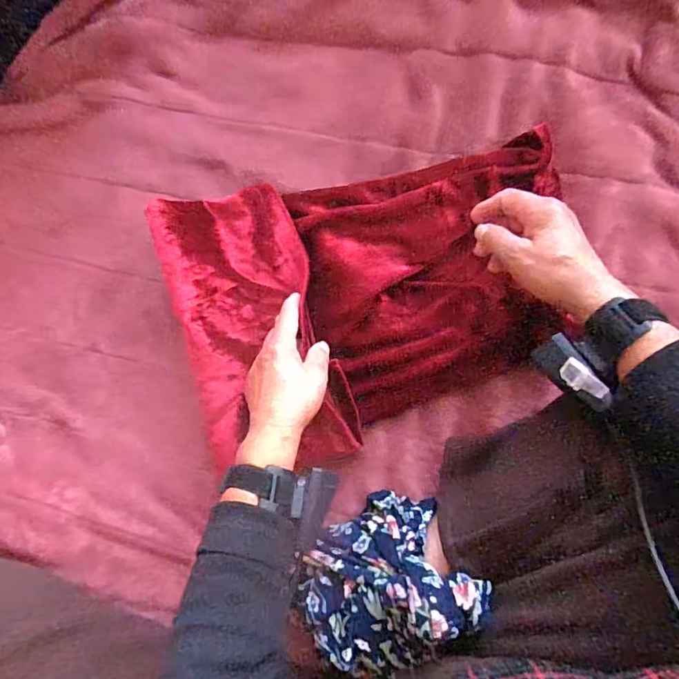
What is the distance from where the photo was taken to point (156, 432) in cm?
55.5

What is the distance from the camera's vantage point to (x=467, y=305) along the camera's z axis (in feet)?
1.595

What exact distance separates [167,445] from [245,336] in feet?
0.557

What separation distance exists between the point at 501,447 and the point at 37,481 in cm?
53.0

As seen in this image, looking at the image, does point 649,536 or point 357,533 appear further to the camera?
point 357,533

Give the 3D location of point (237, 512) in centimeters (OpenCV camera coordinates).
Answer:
(-7.8, 13.2, 36.8)

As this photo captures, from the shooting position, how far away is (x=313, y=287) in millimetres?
519

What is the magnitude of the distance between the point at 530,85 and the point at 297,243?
28.4 centimetres

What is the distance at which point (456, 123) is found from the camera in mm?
498

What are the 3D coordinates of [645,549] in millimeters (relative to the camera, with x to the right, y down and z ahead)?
(213, 146, 334)

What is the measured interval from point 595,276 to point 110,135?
1.732 ft

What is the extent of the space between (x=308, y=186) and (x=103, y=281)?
26.6 cm

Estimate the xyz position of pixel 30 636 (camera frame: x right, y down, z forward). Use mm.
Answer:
(-325, 313, 506)

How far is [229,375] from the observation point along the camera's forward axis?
490 millimetres

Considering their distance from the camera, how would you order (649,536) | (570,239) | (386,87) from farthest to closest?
(386,87), (570,239), (649,536)

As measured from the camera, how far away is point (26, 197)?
1.843 ft

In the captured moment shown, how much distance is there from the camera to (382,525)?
18.52 inches

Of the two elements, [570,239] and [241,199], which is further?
[241,199]

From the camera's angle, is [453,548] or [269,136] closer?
[453,548]

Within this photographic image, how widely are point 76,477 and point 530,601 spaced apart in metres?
0.506

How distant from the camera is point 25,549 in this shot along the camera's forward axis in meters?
0.572

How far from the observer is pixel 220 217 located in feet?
1.632

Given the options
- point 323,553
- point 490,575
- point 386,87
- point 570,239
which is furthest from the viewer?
point 386,87
